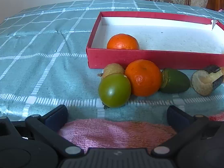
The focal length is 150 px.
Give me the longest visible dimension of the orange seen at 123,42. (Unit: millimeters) 41
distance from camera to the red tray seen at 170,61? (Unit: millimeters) 204
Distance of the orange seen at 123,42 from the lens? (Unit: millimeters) 201
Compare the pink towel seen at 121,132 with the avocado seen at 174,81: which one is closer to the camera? pink towel
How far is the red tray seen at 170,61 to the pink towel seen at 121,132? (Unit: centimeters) 12.9
